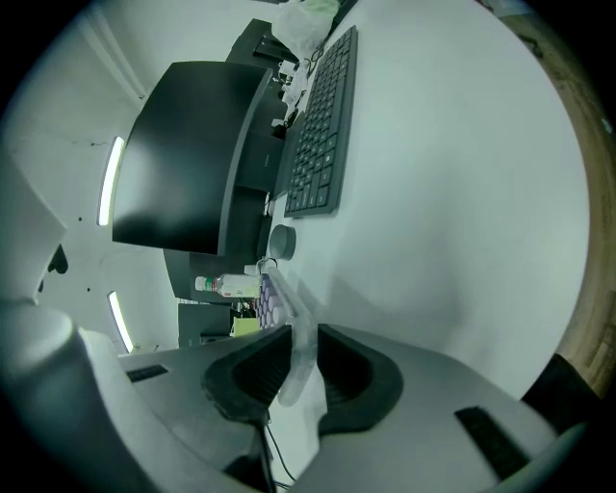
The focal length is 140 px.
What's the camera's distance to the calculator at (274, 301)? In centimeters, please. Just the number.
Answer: 13.6
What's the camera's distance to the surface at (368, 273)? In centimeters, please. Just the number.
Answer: 10.1
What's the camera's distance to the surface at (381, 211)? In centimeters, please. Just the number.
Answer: 9.6
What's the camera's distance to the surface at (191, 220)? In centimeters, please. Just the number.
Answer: 26.4
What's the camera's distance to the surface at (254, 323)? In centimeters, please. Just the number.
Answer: 25.6
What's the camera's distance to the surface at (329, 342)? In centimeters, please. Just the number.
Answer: 9.1
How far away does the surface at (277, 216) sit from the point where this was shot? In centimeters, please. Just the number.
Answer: 37.3
